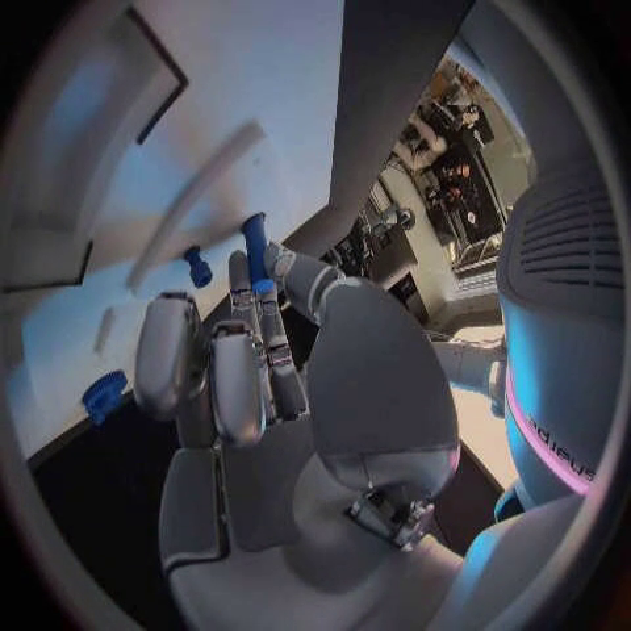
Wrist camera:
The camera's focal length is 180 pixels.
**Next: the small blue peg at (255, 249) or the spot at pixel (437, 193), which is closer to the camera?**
The small blue peg at (255, 249).

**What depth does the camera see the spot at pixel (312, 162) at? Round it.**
0.12 meters.

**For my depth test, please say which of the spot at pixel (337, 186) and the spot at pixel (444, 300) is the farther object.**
The spot at pixel (444, 300).

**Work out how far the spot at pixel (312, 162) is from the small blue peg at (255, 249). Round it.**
0.07 meters.

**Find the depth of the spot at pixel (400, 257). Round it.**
1.39 meters.

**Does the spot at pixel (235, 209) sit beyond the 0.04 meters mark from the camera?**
Yes.

